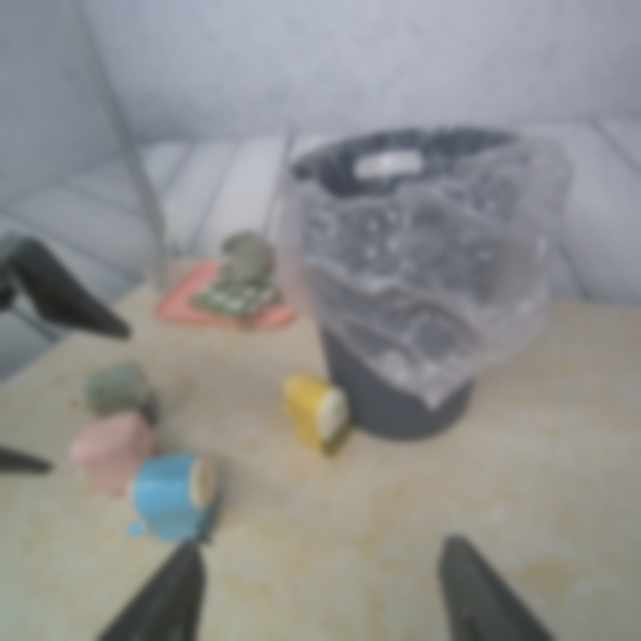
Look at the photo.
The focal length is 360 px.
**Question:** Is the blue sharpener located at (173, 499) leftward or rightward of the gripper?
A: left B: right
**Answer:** A

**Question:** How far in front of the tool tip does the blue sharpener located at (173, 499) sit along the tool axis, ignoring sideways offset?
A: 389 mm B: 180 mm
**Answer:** B

